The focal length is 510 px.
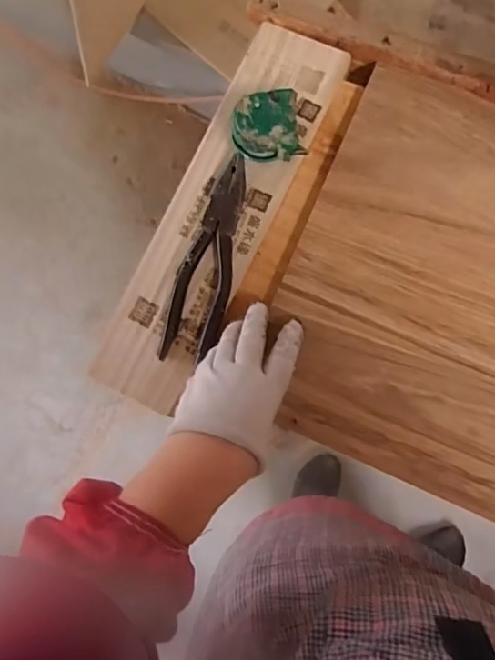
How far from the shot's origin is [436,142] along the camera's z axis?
1.474 ft

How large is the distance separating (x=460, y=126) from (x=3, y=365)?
116.1 centimetres

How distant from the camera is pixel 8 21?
1125 millimetres

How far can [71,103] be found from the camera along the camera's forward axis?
119.8 cm

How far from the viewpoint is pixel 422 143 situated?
1.481 feet

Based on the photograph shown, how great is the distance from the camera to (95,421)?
131.2cm

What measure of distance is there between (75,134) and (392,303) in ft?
3.410

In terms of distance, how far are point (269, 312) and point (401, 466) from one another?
0.173 metres

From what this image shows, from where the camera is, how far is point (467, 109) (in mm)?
448

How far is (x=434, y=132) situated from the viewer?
0.454 meters

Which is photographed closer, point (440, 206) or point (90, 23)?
point (440, 206)

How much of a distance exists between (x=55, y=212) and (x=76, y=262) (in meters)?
0.129

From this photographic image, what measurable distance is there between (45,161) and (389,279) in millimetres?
1024

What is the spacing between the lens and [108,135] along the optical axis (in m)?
1.260

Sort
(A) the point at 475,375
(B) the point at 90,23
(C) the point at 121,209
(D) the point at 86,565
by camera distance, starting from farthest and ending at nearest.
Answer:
(C) the point at 121,209 → (B) the point at 90,23 → (A) the point at 475,375 → (D) the point at 86,565

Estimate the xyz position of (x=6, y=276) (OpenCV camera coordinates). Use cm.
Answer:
(-58.4, -12.9, 123.7)

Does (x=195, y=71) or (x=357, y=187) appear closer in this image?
(x=357, y=187)

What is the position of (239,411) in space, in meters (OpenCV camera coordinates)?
(-0.006, 0.062, 0.387)

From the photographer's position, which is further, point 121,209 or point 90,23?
point 121,209

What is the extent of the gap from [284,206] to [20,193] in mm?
939

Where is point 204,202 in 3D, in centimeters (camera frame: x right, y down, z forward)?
(-3.9, -11.7, 46.5)

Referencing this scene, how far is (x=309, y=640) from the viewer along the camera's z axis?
0.360 metres

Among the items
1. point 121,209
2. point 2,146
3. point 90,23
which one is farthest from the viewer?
point 121,209
